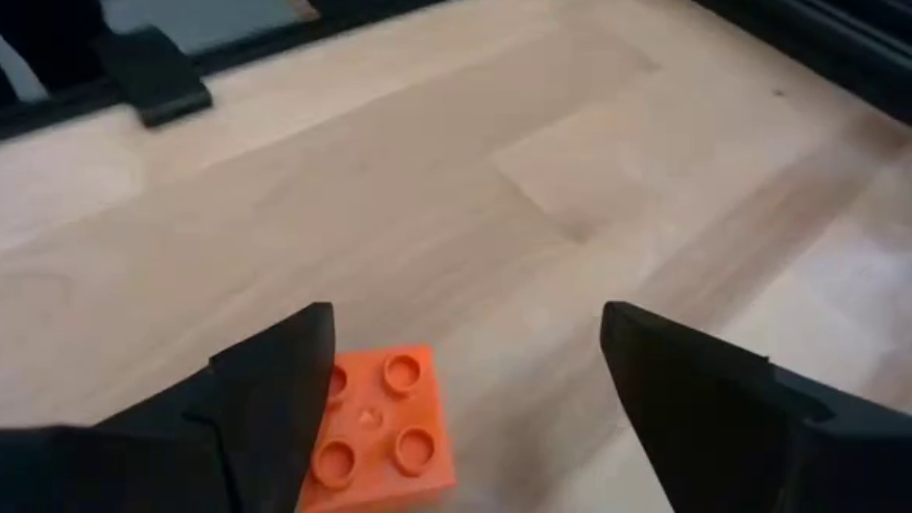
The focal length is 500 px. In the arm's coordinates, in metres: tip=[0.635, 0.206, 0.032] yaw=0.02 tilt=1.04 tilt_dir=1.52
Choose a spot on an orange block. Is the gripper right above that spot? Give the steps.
Orange block: pixel (376, 427)
Where the gripper would land: (452, 371)
Offset right in the picture ≈ -0.018 m
Offset up in the picture ≈ -0.021 m
Picture right, in the arm's axes = (cos(yaw), sin(yaw)) = (cos(0.02), sin(0.02)) = (1.000, 0.020)
Picture up, in the arm's axes = (-sin(yaw), cos(yaw)) = (-0.020, 1.000)
Move = offset right · picture right + offset up · picture up = -0.018 · (1.000, 0.020) + (-0.021) · (-0.020, 1.000) = (-0.018, -0.021) m
Goal = tip + move = (0.635, 0.206) + (-0.018, -0.021) = (0.617, 0.185) m
Length of the move = √((-0.018)² + (-0.021)²) = 0.028 m
Lined up (within 0.02 m)? 0.028 ≥ 0.02, so no
